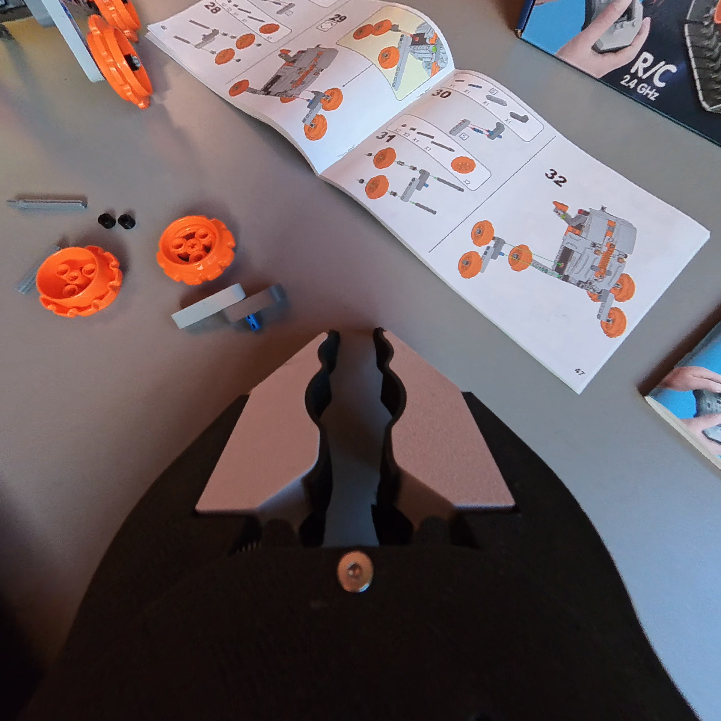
- proximity winner the grey axle located at x=49, y=202 vs pixel x=546, y=630: pixel x=546, y=630
- pixel x=577, y=15 camera depth (cm): 18.4
- farthest of pixel x=267, y=584 and the blue box located at x=643, y=58: blue box located at x=643, y=58
- 3D distance between the grey axle located at x=49, y=202 and the blue pin located at x=254, y=323 (cm): 14.7
- the open instruction booklet located at x=448, y=175 depth (cm): 17.5
- depth reading for pixel x=196, y=43 (cm): 21.3
